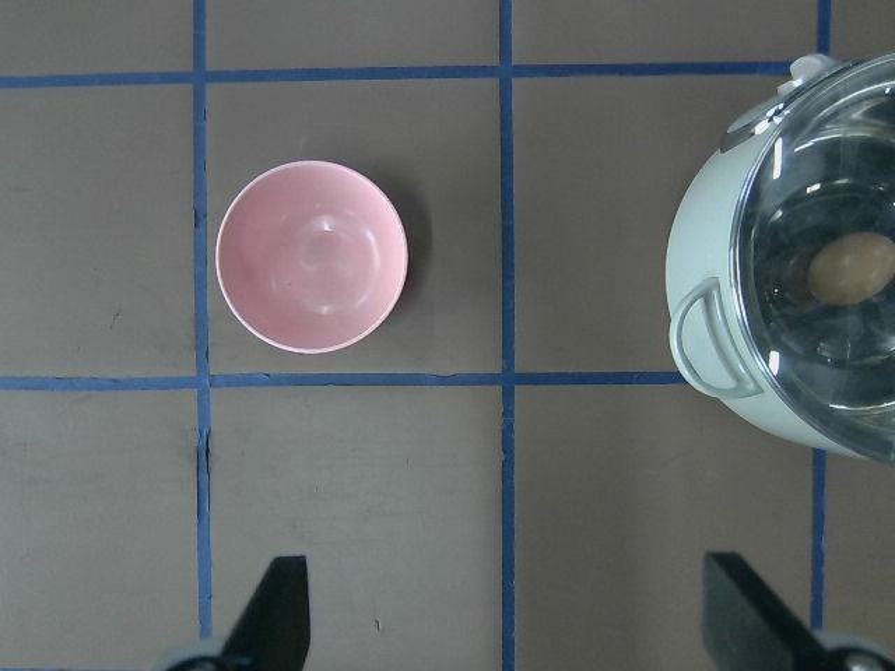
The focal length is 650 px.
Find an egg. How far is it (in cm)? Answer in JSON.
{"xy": [853, 269], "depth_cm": 44.5}
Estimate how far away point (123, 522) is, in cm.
51.5
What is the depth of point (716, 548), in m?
0.501
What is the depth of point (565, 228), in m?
0.502
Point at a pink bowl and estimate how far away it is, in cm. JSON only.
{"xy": [312, 243], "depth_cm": 50.1}
